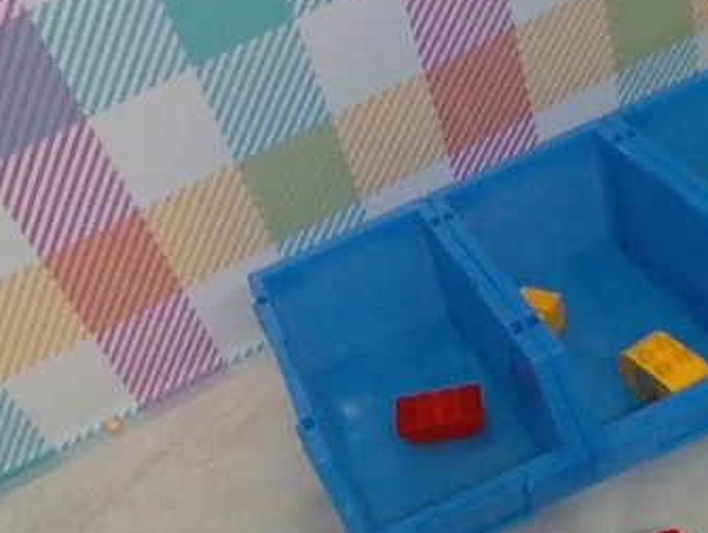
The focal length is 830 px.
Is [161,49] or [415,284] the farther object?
[415,284]

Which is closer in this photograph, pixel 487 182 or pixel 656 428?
pixel 656 428

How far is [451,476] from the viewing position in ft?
1.91

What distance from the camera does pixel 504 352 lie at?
1.819 feet

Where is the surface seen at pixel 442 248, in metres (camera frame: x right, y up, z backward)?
(0.065, 0.013, -0.612)

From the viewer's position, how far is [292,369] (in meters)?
0.55

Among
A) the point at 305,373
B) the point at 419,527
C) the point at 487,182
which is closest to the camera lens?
the point at 419,527

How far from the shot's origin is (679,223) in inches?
23.11

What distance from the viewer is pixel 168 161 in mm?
654

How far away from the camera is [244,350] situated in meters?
0.77

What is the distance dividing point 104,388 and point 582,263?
16.96 inches

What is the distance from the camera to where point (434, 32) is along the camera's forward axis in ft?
2.25

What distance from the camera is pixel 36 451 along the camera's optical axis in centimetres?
74.1

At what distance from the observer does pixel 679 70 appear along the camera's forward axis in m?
0.80

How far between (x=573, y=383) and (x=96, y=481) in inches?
16.08

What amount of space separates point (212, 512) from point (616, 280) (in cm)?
36.7

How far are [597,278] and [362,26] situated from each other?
27.8 cm

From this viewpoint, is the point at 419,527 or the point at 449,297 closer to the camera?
the point at 419,527

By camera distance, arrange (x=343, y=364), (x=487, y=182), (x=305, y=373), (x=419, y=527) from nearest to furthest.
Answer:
(x=419, y=527) < (x=305, y=373) < (x=487, y=182) < (x=343, y=364)

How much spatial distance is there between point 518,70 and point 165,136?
0.31 metres

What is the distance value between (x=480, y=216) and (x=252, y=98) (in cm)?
20.3

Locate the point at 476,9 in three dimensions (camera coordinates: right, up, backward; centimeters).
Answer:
(10.1, 21.1, -68.9)

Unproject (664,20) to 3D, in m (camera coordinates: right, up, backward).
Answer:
(0.281, 0.223, -0.764)
